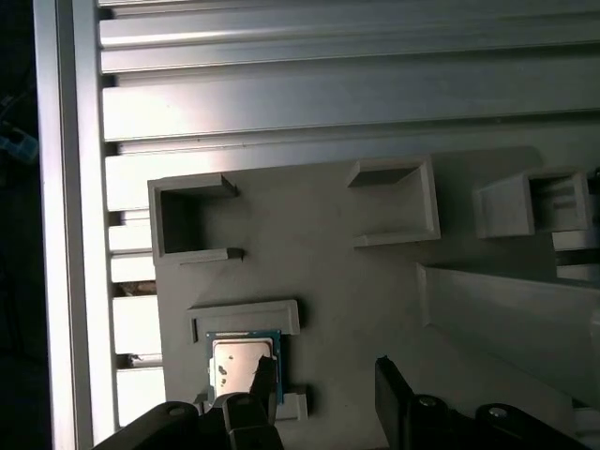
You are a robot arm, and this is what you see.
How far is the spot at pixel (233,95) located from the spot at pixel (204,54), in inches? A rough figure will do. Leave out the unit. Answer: 1
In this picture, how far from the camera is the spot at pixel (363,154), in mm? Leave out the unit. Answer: 210
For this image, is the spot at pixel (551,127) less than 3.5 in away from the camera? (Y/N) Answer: N
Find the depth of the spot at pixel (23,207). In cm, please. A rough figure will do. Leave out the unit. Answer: 103
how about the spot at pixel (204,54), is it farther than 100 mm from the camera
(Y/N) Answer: Y
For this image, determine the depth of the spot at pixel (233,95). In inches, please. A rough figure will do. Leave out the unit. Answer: 8
